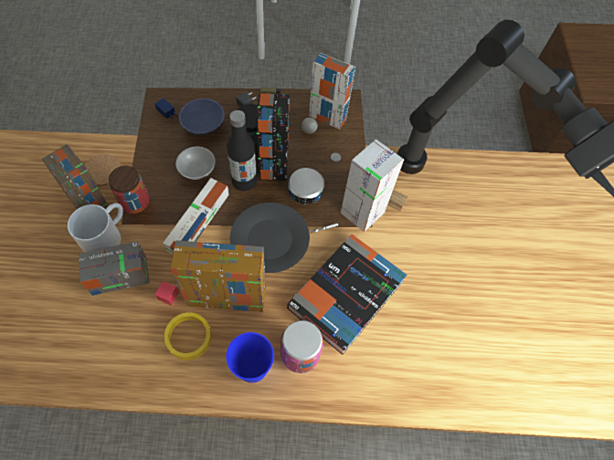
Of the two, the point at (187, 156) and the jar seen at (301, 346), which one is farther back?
the point at (187, 156)
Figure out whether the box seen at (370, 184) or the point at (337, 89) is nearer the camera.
the box seen at (370, 184)
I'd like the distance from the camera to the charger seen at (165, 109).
127.2 cm
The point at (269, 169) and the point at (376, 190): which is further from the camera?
the point at (269, 169)
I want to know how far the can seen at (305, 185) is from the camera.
117.1 cm
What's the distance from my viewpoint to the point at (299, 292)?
105.0 cm
